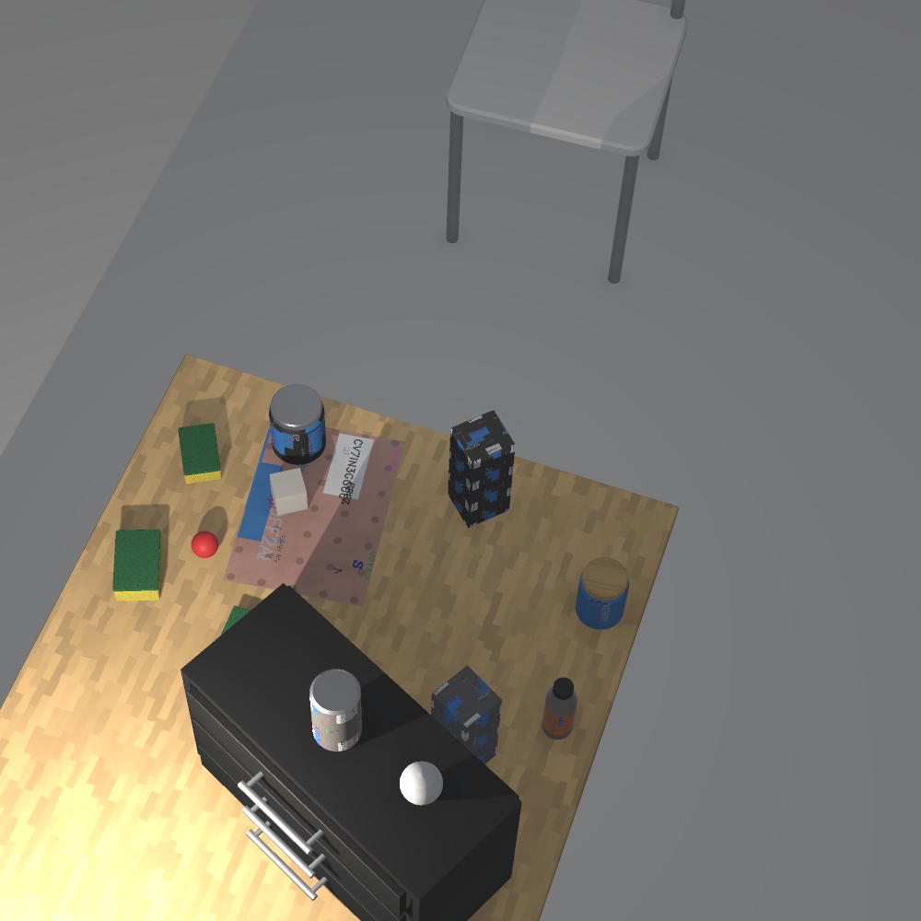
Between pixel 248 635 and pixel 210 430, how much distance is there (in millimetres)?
567

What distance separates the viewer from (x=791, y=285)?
446.9 cm

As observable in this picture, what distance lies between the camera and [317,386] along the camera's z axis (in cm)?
428.6

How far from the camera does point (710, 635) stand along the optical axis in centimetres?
399.1

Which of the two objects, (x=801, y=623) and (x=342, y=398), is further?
(x=342, y=398)

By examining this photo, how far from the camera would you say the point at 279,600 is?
108.90 inches

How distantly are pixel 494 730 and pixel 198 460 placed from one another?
68.5cm

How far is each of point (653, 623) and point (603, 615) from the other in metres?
0.993

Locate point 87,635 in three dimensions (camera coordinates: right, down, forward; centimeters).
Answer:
(-57.2, 26.9, 304.2)

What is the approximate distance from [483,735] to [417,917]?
332 millimetres

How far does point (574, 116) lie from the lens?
4.108 metres

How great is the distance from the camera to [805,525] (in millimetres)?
4134

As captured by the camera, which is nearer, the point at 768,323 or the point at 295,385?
the point at 295,385

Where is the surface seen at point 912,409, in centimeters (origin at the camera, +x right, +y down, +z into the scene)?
(97.9, -11.1, 429.7)

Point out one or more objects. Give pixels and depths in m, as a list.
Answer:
- ball [421, 783]: 2.568 m
- box [481, 468]: 3.024 m

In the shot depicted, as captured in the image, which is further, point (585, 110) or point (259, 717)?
point (585, 110)

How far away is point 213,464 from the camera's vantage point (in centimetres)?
317.6

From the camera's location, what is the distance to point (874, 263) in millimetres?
4507
